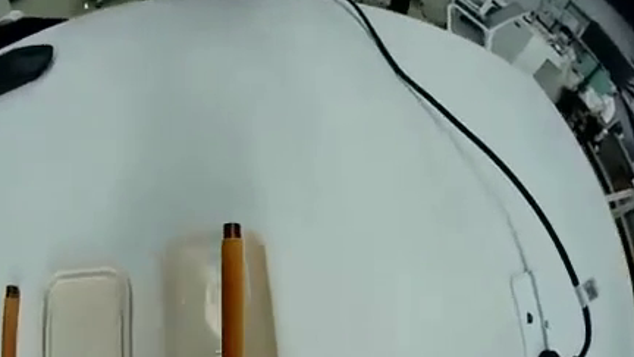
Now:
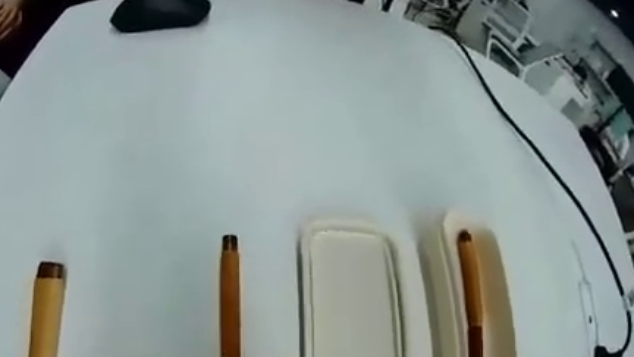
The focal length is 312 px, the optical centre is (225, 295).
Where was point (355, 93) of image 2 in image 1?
[158, 108]
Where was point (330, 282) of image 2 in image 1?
[66, 325]
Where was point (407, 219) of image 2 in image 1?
[163, 246]
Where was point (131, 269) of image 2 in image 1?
out of view
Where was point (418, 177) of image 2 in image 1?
[199, 189]
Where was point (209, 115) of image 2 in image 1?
[15, 181]
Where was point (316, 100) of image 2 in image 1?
[107, 134]
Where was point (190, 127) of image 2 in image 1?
[1, 196]
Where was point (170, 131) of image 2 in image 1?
out of view
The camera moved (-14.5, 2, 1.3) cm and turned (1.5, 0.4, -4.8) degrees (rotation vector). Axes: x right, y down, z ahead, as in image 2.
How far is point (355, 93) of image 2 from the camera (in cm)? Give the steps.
In image 1: (158, 108)
Lens distortion: too large to triangulate
Estimated depth ≈ 19.4 cm
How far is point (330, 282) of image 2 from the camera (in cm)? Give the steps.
In image 1: (66, 325)
Lens distortion: too large to triangulate
Estimated depth ≈ 14.7 cm
